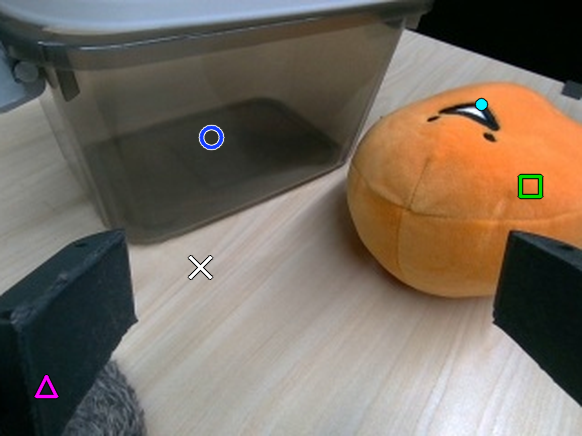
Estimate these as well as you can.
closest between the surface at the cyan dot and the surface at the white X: surface at the cyan dot
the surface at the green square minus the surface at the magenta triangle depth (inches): 4
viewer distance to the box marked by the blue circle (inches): 8
